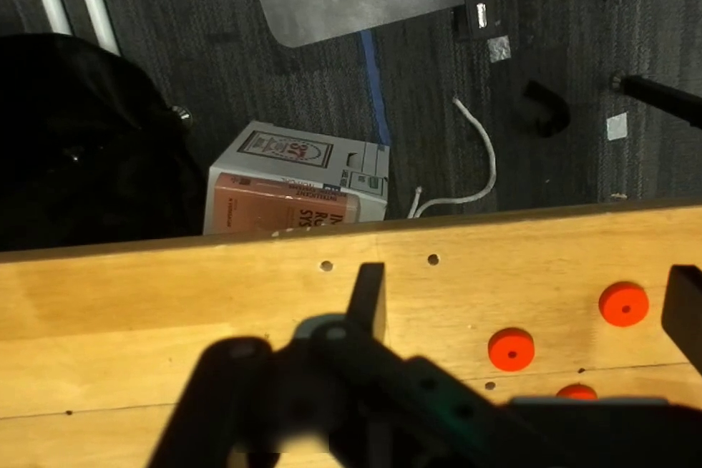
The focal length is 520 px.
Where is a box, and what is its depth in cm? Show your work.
Location: (275, 154)
Opposite edges: (209, 179), (387, 165)
Apparent size = sqrt((387 - 209)^2 + (179 - 165)^2) = 179 px
Real size ≈ 36.5 cm
Distance = focal length * real size / apparent size = 520 * 36.5 / 179 = 106.0 cm
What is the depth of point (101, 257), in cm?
38.7
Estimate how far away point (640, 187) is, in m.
1.302
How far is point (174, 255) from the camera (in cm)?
38.6
